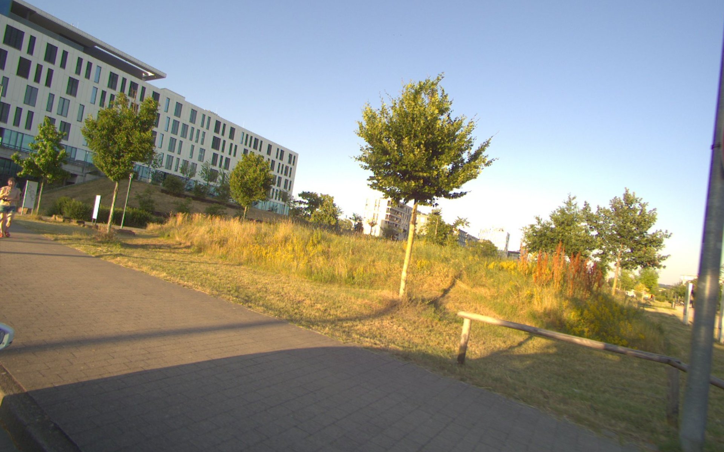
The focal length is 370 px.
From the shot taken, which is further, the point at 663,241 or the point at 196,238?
the point at 663,241

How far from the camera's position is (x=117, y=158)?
14.2 m

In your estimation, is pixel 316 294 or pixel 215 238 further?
pixel 215 238

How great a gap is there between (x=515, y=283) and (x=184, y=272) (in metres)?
9.10

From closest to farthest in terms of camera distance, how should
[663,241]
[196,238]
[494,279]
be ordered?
[494,279] → [196,238] → [663,241]

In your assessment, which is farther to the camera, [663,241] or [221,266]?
[663,241]

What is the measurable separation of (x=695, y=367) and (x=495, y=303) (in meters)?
4.01

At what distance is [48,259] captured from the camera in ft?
29.4

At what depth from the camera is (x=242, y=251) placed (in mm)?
14667

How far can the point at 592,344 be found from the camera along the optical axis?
25.7 ft

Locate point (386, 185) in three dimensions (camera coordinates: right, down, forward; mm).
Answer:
(515, -1071, 8259)

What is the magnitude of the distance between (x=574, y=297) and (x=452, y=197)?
4.60 metres

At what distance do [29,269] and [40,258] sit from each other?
1793 millimetres

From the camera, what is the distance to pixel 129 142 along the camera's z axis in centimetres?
1365

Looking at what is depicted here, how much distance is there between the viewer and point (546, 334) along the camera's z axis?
8440 mm

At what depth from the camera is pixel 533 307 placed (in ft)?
30.7

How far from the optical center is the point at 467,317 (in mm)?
8942

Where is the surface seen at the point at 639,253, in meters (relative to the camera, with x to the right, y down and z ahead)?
(14.85, 0.91, 20.03)

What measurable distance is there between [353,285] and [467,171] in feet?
16.2

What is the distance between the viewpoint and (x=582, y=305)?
8594 mm

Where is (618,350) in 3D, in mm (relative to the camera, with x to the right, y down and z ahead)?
(5293, 2293, 7714)

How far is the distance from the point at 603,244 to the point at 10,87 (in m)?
74.5

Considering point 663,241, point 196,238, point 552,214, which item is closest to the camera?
point 196,238
